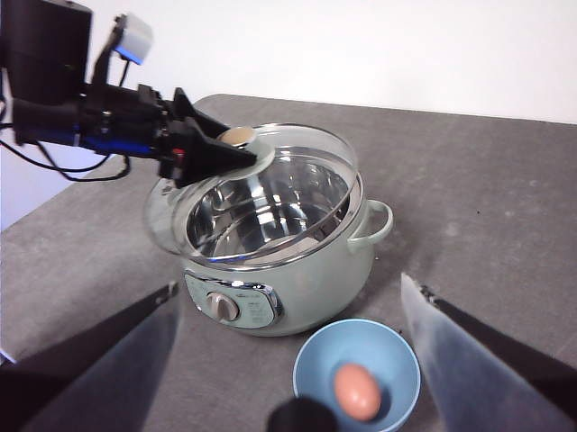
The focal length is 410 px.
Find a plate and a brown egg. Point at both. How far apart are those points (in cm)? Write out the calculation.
Plate: at (397, 346), depth ≈ 40.7 cm
Brown egg: at (358, 390), depth ≈ 38.8 cm
Difference in the image plane ≈ 5.5 cm
Depth difference = 40.7 - 38.8 = 1.9 cm
Distance = √(difference in the image plane² + depth difference²) = √(5.5² + 1.9²) = 5.8 cm
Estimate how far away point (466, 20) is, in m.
0.699
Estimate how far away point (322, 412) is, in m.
0.392
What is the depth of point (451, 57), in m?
0.751
